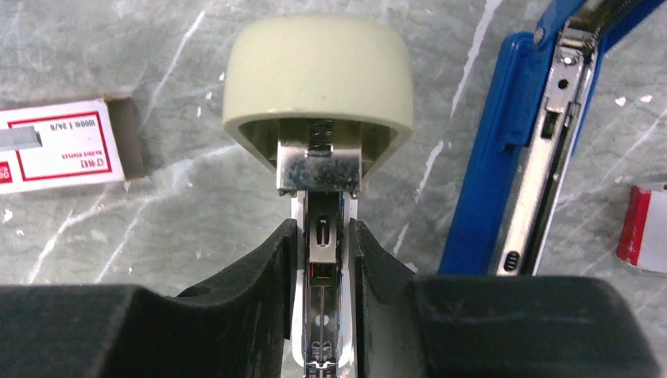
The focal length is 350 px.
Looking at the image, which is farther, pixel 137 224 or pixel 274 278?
pixel 137 224

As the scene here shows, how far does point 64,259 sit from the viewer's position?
0.593 ft

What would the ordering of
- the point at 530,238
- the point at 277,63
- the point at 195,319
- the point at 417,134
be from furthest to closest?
the point at 417,134 > the point at 530,238 > the point at 277,63 > the point at 195,319

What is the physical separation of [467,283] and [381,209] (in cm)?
13.2

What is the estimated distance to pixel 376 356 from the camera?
0.199 feet

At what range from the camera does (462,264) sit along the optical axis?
0.15 metres

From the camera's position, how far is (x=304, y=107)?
82mm

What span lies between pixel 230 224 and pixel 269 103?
0.10 meters

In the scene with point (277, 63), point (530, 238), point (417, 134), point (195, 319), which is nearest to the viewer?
point (195, 319)

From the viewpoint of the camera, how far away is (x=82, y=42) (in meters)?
0.16

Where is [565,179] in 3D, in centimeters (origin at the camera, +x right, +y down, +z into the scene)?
(10.8, -0.4, 15.8)

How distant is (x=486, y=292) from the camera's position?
3.4cm

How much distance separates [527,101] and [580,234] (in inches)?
3.06

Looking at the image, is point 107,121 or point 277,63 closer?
point 277,63

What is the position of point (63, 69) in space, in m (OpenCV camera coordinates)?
(-0.128, -0.056, 0.163)

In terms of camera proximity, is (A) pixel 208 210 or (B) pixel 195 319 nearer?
(B) pixel 195 319

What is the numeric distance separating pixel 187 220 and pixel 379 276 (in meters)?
0.12

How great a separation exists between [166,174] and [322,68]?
0.391ft

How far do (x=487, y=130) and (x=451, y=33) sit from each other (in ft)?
0.15

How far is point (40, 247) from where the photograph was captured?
0.18 metres

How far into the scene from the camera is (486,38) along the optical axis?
5.87 inches

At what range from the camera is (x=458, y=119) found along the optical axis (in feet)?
0.51

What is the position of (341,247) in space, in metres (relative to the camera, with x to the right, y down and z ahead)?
(0.003, 0.023, 0.138)
